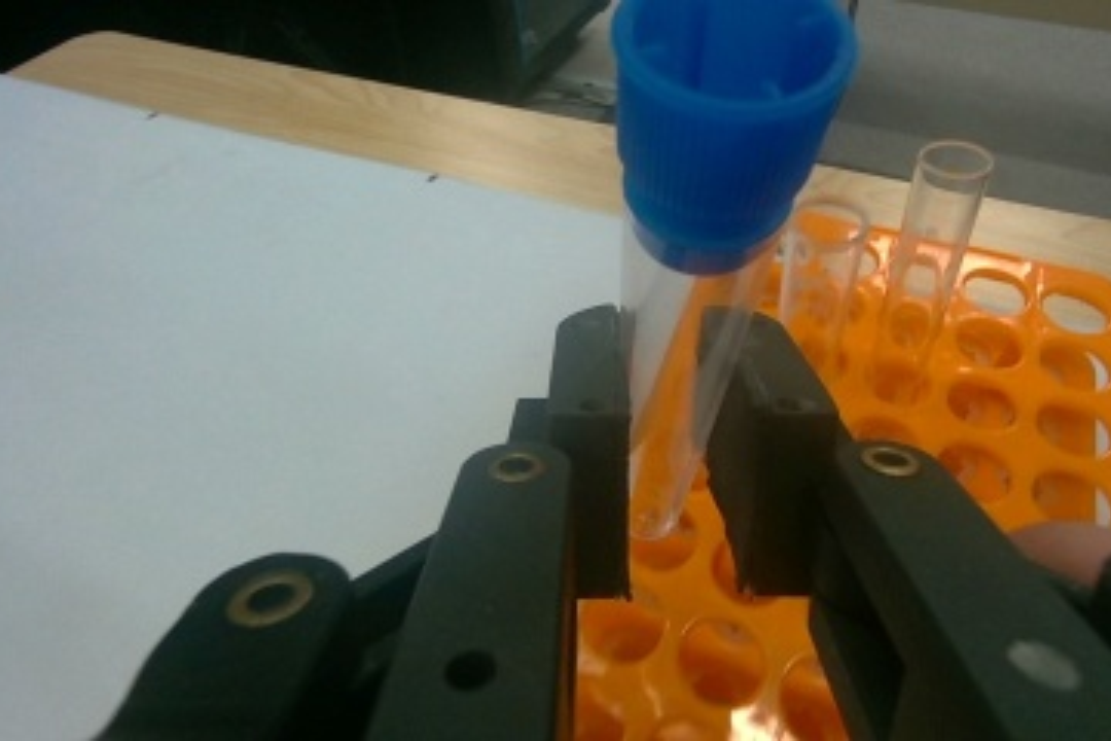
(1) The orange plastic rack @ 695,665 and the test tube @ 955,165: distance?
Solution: 12 cm
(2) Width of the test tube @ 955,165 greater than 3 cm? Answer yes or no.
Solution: no
